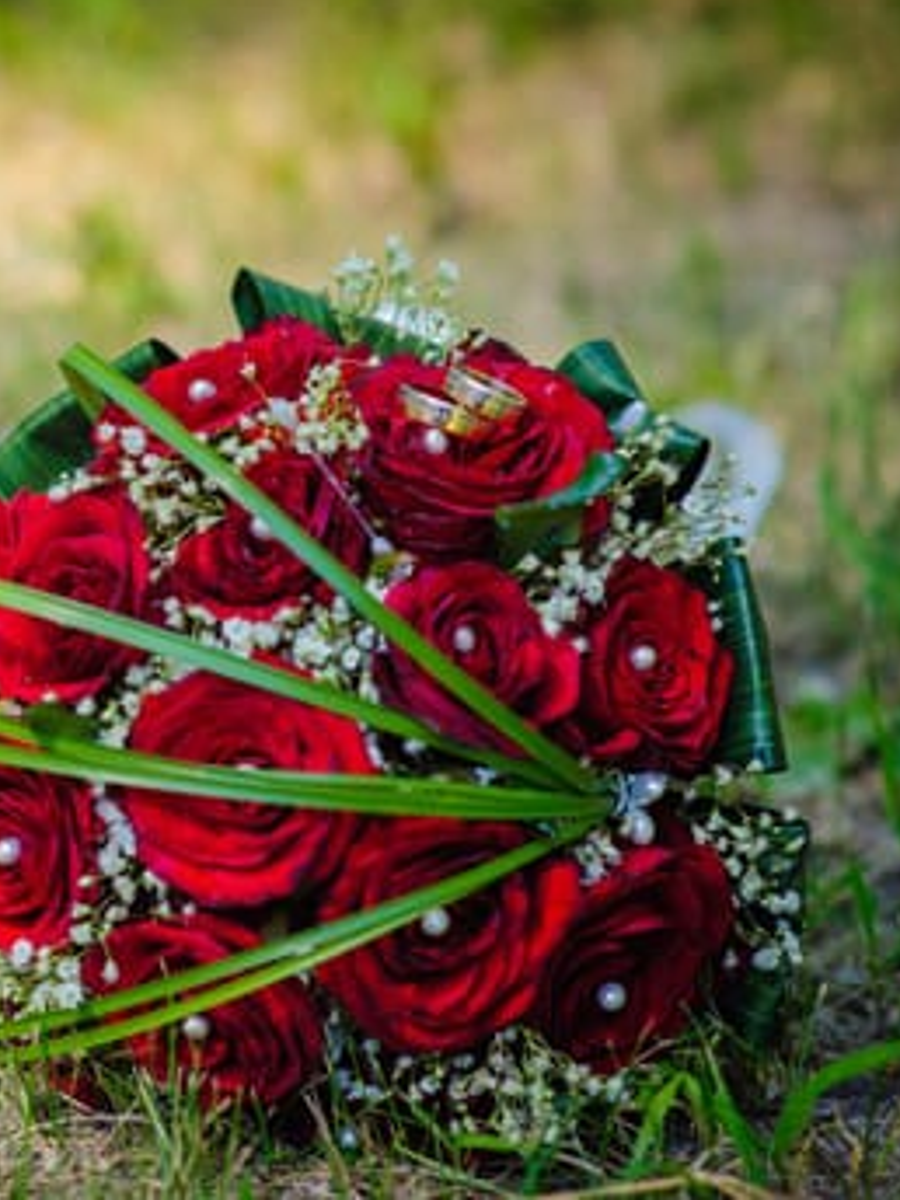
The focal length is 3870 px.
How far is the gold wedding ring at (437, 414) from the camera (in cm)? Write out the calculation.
Opposite edges: (399, 392), (485, 425)
Actual size ≈ 2.3 cm
Size in the image = √((485 - 399)² + (425 - 392)²) = 92 px
Depth = focal length · actual size / size in the image = 3870 · 2.3 / 92 = 96.8 cm
